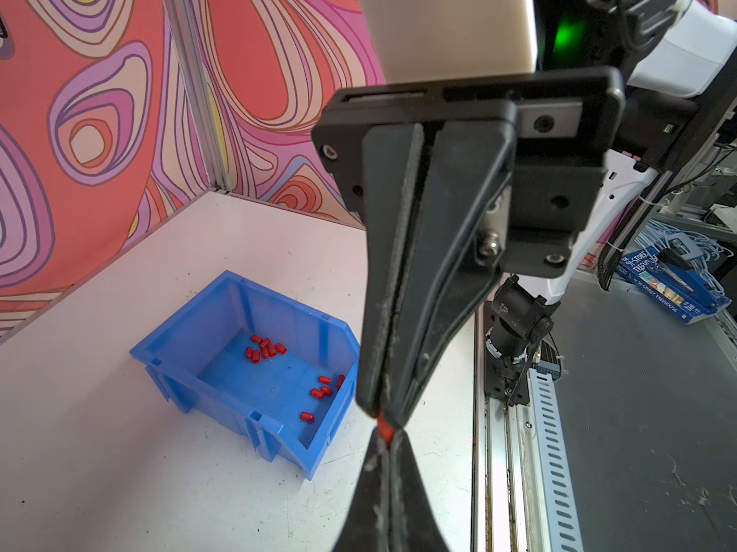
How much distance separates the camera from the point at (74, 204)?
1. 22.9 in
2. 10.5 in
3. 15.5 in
1
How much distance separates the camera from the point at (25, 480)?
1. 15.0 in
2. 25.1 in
1
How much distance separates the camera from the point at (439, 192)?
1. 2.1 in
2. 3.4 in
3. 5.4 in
2
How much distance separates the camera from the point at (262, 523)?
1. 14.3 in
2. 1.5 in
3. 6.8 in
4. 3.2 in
1
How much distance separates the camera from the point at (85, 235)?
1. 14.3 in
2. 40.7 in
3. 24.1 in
3
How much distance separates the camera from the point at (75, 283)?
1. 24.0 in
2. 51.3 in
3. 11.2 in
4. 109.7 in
1
